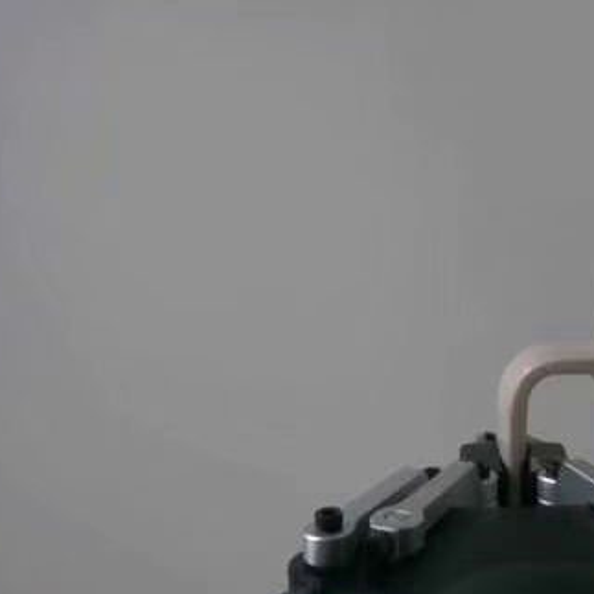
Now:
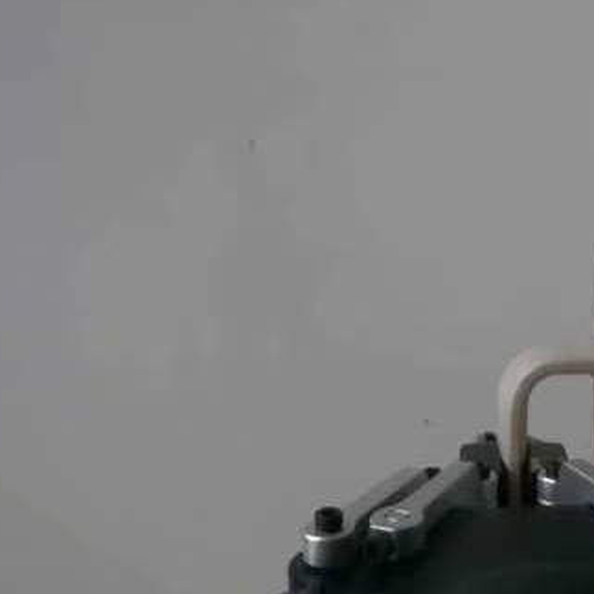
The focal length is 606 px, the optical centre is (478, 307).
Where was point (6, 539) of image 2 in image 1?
[236, 333]
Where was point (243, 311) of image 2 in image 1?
[427, 111]
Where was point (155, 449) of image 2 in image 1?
[355, 245]
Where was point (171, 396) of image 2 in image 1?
[367, 195]
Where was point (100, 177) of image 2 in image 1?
[299, 1]
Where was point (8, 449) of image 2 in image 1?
[234, 253]
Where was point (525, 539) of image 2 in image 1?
on the gripper
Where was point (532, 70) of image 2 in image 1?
out of view
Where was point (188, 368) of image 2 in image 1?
[381, 169]
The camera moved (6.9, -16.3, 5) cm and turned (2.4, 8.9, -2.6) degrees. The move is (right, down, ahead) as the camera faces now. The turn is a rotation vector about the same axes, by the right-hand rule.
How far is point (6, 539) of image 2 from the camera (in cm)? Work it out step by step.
Match in image 1: (236, 333)
Lens distortion: too large to triangulate
Depth ≈ 51.6 cm
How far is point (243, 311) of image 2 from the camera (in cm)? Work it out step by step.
Match in image 1: (427, 111)
Lens distortion: small
Corrected for the turn = (427, 111) rotated by (-2.4, -8.9, 2.6) degrees = (340, 130)
Parallax in y = 130 − 311 = -181 px
Pixels from centre = 130 − 307 = -177 px
Depth = (focal length × move down − pixels from centre × move ahead) / parallax = (606 × (-16.3) − (-177) × 5) / (-181) = (-9877.8 − (-885)) / (-181) = -8992.8 / (-181) = 49.7 cm
